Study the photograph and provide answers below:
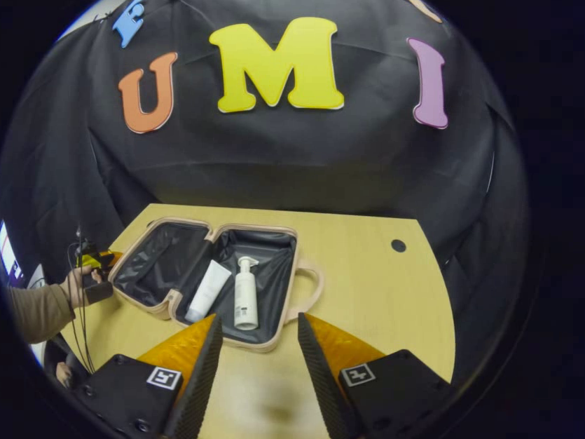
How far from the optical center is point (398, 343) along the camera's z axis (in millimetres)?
388

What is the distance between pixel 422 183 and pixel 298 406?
0.781 meters

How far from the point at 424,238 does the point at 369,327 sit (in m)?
0.405

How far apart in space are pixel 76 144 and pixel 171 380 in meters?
1.141

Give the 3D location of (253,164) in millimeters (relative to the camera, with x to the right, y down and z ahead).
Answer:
(-120, -202, 710)

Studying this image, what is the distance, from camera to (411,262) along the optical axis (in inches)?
23.20

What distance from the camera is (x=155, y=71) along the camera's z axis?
1.621 feet

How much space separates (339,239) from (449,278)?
2.502 ft

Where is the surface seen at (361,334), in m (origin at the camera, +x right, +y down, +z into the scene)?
(0.157, 0.271, 0.418)

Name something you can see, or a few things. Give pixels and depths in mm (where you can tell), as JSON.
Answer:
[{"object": "wooden table", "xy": [372, 298], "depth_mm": 498}, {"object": "white tube", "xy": [207, 289], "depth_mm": 457}, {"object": "pale pink suitcase", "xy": [281, 322], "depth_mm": 386}, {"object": "sleeve", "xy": [35, 308]}, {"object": "white pump bottle", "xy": [246, 298], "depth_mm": 439}, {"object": "curved handle", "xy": [319, 289], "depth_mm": 499}]

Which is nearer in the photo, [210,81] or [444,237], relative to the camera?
[210,81]

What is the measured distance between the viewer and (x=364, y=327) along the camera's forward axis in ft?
1.420

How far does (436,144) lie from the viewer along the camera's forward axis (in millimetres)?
591

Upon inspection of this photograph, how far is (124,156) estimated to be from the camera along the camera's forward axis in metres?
0.712

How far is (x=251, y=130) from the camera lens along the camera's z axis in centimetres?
63.4

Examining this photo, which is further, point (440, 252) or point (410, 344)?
point (440, 252)

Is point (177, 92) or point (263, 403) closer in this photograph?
point (263, 403)

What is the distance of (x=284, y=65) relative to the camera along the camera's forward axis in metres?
0.493
